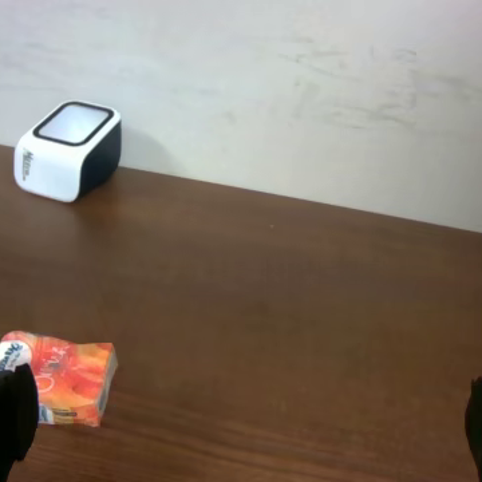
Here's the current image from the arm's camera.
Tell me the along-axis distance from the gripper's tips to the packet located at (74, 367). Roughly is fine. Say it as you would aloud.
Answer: One hundred forty-four millimetres
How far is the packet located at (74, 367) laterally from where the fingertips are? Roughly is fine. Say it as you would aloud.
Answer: One hundred seven millimetres to the left
